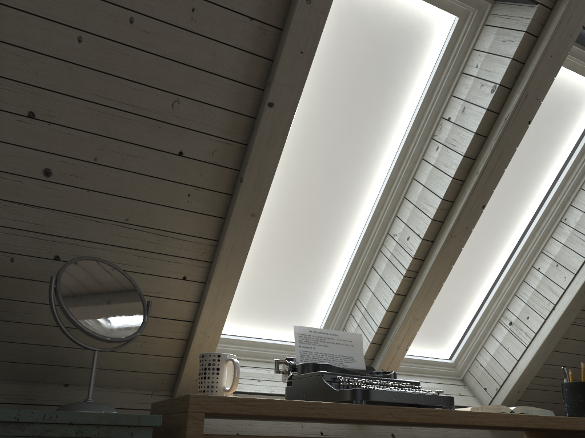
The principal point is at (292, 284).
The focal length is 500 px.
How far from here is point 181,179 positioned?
44.5 inches

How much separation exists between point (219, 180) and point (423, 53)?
710mm

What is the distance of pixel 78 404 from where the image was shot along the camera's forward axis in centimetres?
91

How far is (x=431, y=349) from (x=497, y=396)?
0.99 ft

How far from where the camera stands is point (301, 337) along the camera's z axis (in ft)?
4.73

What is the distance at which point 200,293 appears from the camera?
1.30m

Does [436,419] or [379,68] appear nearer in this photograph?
[436,419]

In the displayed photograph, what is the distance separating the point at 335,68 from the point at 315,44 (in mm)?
349

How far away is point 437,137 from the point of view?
142 cm

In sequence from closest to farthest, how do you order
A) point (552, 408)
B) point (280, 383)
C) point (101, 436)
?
point (101, 436) → point (280, 383) → point (552, 408)

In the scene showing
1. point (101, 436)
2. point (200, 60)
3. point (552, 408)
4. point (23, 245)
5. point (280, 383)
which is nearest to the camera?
point (101, 436)

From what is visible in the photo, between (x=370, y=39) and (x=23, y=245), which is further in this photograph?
(x=370, y=39)

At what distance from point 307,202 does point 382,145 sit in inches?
11.1

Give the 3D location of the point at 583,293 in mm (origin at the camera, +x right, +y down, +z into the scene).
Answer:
(965, 33, 1669)

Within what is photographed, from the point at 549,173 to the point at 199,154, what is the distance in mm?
1268

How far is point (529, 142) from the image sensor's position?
165 centimetres

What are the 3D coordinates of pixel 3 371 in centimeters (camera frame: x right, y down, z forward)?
(-72, 22, 126)

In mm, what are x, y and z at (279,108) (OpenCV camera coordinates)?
(-29, -374, 1068)

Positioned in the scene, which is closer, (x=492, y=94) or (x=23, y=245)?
(x=23, y=245)

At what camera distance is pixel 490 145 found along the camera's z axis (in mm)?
1280

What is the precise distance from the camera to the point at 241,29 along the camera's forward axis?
3.30 ft

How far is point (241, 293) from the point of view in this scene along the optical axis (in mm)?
1642

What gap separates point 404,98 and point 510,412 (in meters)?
0.96
